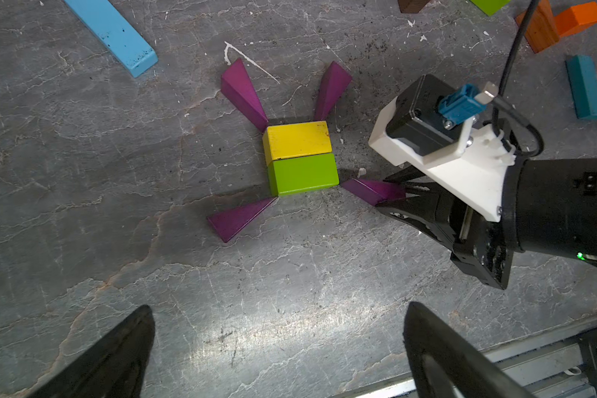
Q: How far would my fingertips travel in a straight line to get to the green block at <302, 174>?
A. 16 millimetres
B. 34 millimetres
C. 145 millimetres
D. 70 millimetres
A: C
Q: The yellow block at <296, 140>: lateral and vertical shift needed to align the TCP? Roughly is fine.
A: Right 16 millimetres; up 12 millimetres
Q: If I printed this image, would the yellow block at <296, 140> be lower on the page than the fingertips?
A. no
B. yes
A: A
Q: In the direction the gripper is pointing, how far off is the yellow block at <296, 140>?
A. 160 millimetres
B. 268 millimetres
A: A
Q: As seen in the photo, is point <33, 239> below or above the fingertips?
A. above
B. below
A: A
